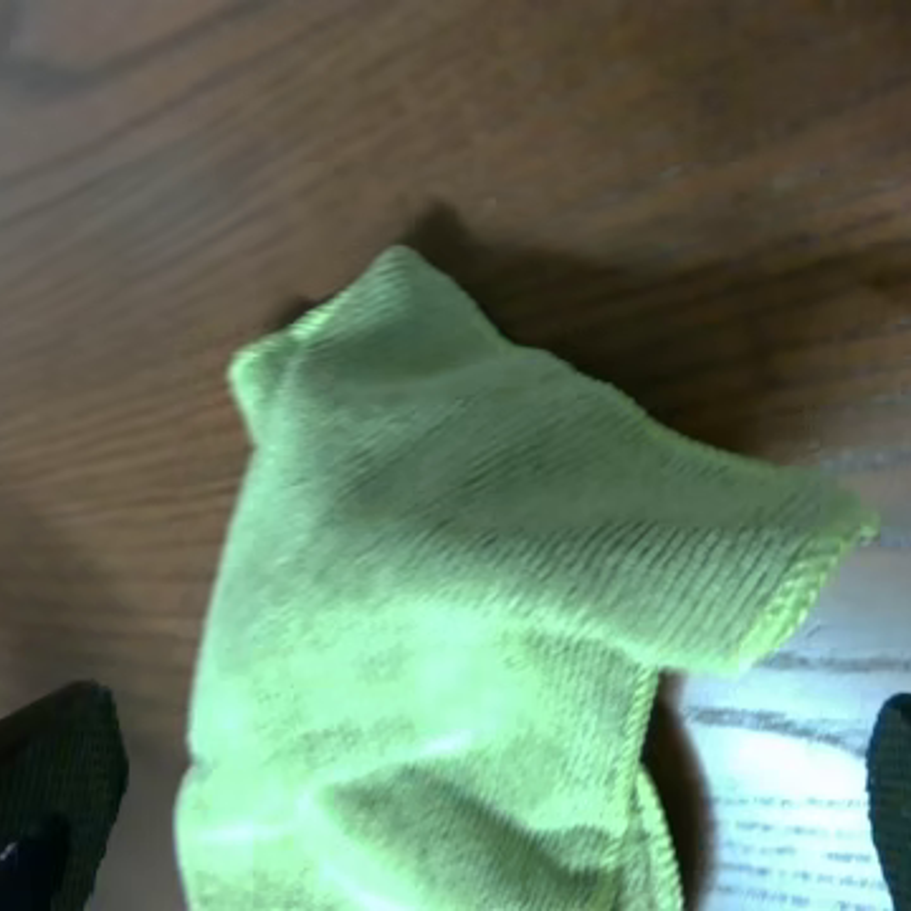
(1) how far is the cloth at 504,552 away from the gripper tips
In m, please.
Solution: 0.041 m
